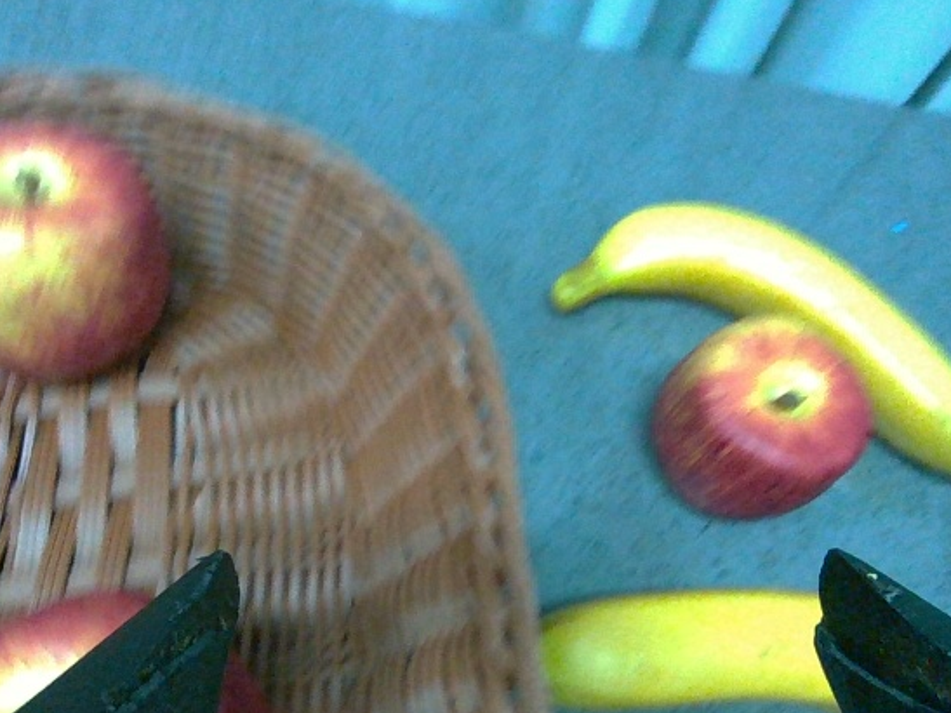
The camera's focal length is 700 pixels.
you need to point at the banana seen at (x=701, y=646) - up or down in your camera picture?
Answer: down
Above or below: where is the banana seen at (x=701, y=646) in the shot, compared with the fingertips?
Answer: below
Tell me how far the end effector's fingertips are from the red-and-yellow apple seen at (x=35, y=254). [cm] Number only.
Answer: 15.9
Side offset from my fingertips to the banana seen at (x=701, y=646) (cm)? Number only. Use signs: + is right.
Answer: +6.5
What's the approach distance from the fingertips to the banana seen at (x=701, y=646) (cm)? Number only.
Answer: 6.7
